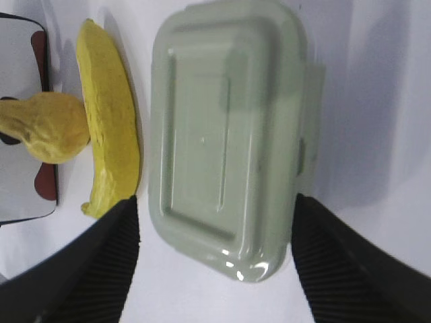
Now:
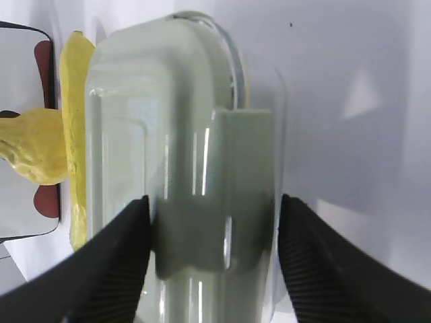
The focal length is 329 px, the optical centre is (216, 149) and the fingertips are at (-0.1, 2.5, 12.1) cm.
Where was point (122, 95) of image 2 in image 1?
[203, 56]
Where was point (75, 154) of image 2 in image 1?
[102, 125]
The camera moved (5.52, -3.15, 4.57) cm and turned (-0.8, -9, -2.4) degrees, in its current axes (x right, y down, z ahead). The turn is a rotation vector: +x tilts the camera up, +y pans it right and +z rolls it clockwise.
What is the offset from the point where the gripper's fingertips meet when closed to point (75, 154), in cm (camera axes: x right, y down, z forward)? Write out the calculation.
In image 1: (102, 125)
Lens distortion: small
Corrected for the turn = (102, 125) rotated by (0.8, 9, 2.4) degrees = (158, 118)
Parallax in x = 158 - 75 = 83 px
Pixels from centre = 158 - 216 = -58 px
Depth = (focal length * move right - pixels from centre * move ahead) / parallax = (329 * 5.52 - (-58) * 4.57) / 83 = (1816.08 - (-265.06)) / 83 = 2081.14 / 83 = 25.1 cm
Right of the camera = (x - centre x) * depth / focal length = (75 - 216) * 25.1 / 329 = -10.8 cm
Down from the camera = (y - centre y) * depth / focal length = (154 - 149) * 25.1 / 329 = 0.4 cm
Offset = (right, down, depth) - fingertips = (-10.8, 0.4, 25.1) - (-0.1, 2.5, 12.1) = (-10.7, -2.1, 13.0) cm
Between the fingers? no
